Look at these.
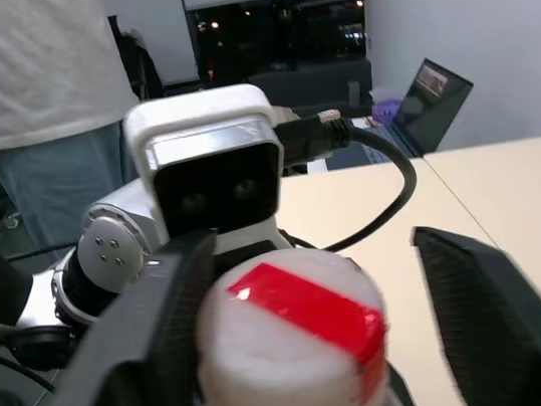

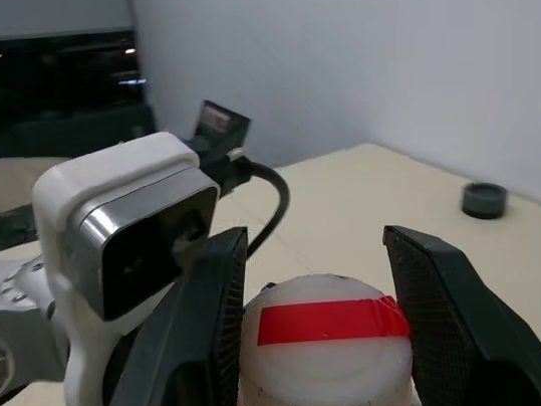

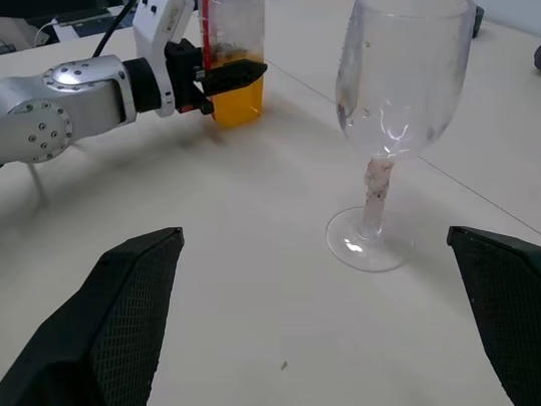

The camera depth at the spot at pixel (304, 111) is 45.7 centimeters.
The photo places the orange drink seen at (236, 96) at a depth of 40.9 centimeters.
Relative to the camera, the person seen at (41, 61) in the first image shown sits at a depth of 82.3 centimeters.
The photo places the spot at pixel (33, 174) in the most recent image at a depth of 38.1 centimeters.
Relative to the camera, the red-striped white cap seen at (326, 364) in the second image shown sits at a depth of 7.9 centimeters.
